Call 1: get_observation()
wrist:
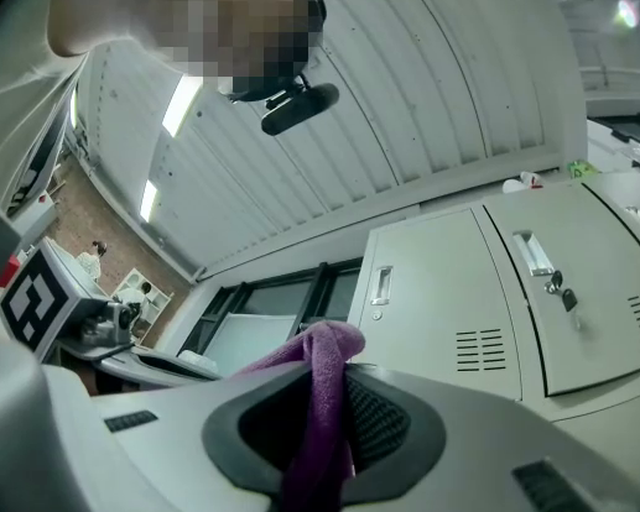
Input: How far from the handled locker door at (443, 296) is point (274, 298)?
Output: 217 cm
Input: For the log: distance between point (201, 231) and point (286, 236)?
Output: 167 cm
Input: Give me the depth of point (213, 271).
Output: 326 cm
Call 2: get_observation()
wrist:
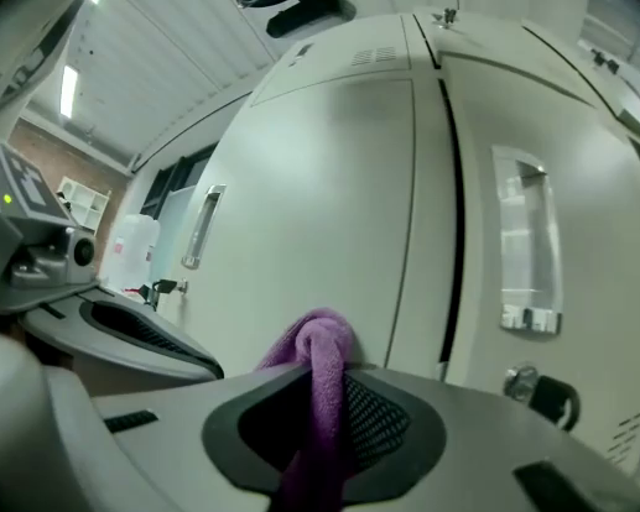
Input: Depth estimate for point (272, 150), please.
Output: 19 cm
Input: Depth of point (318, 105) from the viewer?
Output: 19 cm
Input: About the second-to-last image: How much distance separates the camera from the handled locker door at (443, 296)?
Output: 28 cm
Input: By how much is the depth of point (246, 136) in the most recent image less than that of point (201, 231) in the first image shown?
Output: 253 cm
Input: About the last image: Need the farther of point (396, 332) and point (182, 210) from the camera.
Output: point (182, 210)
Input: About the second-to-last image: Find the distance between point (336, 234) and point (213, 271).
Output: 272 cm
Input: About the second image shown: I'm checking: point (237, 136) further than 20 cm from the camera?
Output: yes
